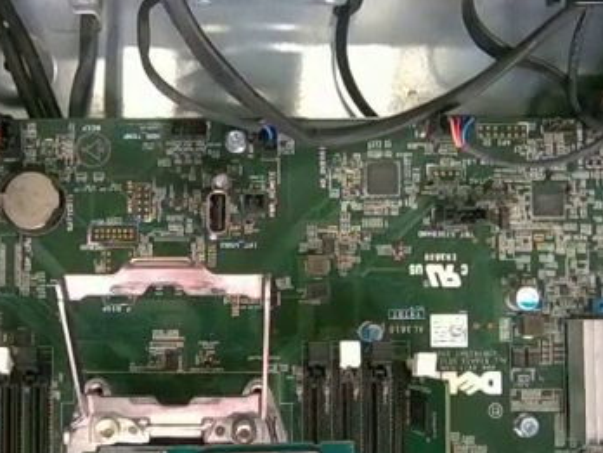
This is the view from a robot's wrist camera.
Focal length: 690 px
Query: Which is closer: the spot at pixel 82,396, the spot at pixel 382,75?
Result: The spot at pixel 82,396.
Query: What's the depth of the spot at pixel 32,85 in this frame?
Result: 24.9 centimeters.
Query: How far is the spot at pixel 382,75 located from the spot at pixel 234,238?
Result: 8.4 centimeters.
Query: Please compute the straight-line distance between the spot at pixel 19,134 and the spot at pixel 186,250.
Result: 7.2 centimeters.
Query: dist the spot at pixel 32,101 to the spot at pixel 32,85?
Result: 0.6 centimeters.
Query: How far does the spot at pixel 234,238 lie from the point of view of this shot?
Result: 24.0 centimeters.
